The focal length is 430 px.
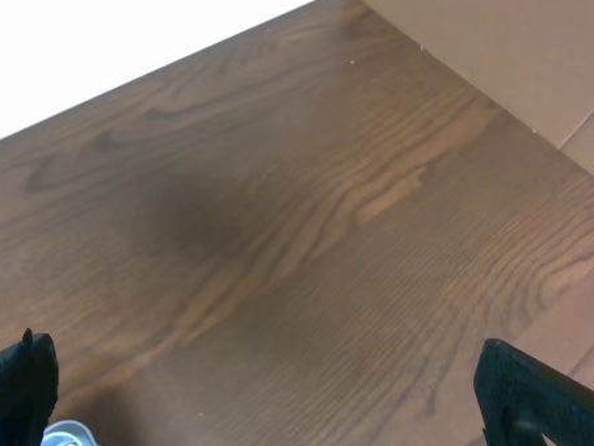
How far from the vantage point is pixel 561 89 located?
52.0 centimetres

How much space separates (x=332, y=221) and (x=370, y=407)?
0.635 ft

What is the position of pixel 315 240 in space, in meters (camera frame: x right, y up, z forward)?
(0.019, -0.019, 0.467)

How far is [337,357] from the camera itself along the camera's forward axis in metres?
0.407

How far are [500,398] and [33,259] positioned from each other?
46.4cm

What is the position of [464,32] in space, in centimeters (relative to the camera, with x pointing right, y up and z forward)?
(22.4, 25.6, 58.1)

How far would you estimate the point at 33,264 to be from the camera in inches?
16.73

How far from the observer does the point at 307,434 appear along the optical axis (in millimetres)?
371

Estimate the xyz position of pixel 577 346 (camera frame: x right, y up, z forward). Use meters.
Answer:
(0.272, -0.120, 0.434)

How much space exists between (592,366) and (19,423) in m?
0.490

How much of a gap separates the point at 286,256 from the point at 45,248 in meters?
0.258

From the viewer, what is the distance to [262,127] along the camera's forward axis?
1.782 feet

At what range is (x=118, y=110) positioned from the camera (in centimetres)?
53.8

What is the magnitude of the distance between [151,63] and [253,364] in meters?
0.427

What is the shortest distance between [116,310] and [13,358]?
0.361 meters

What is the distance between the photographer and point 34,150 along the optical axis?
49.5 centimetres

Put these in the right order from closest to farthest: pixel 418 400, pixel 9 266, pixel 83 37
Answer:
pixel 418 400 < pixel 9 266 < pixel 83 37

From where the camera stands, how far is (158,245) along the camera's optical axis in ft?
1.468

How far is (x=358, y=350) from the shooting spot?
1.353 feet

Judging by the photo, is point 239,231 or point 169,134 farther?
point 169,134

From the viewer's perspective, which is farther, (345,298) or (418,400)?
(345,298)

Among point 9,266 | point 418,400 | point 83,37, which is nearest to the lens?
point 418,400

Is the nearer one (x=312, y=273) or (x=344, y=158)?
(x=312, y=273)
